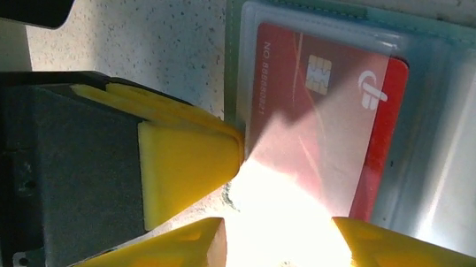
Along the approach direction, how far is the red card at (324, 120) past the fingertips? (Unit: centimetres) It's 2.8 centimetres.
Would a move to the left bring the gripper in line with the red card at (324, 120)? Nope.
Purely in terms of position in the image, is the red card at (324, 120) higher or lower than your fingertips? The red card at (324, 120) is higher in the image.
